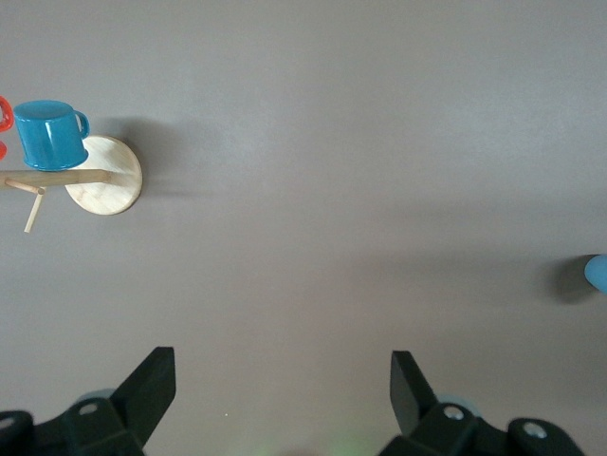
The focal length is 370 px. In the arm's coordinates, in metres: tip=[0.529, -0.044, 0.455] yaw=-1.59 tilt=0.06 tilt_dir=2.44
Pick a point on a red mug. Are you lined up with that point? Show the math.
Red mug: pixel (5, 123)
Spot straight below the gripper: (310, 232)
Gap right in the image ≈ -0.317 m
Gap up in the image ≈ 0.154 m
Image right, in the arm's axes = (cos(yaw), sin(yaw)) = (cos(-1.59), sin(-1.59)) = (-0.019, -1.000)
Image up, in the arm's axes = (-sin(yaw), cos(yaw)) = (1.000, -0.019)
Move = gap right · image right + gap up · image up = -0.317 · (-0.019, -1.000) + 0.154 · (1.000, -0.019) = (0.160, 0.314) m
Target = tip + move = (0.529, -0.044) + (0.160, 0.314) = (0.689, 0.270) m
Distance to move = √(0.160² + 0.314²) = 0.352 m
Lined up (within 0.02 m)? 0.352 ≥ 0.02, so no
